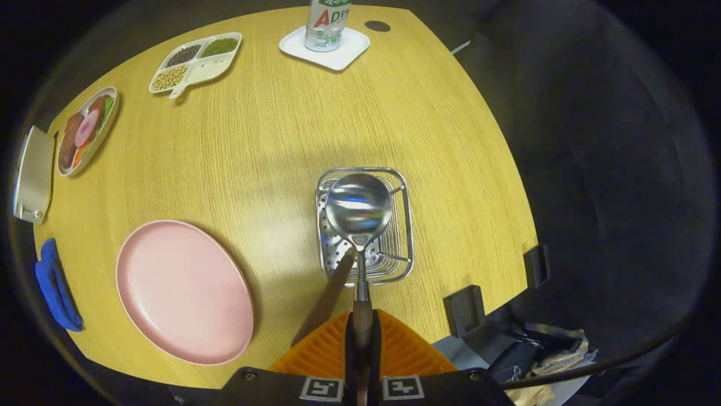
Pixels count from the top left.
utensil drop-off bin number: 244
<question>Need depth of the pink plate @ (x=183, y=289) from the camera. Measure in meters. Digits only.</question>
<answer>0.208</answer>
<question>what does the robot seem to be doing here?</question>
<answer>handling a kitchen utensil</answer>
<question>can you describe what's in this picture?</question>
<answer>a gripper with orange fingers is over a wooden table that has a metal ladle, a wire basket, a pink plate, some dishes of food and a bottle on it.</answer>
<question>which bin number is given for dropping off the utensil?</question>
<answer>the utensil should go in bin number 244.</answer>
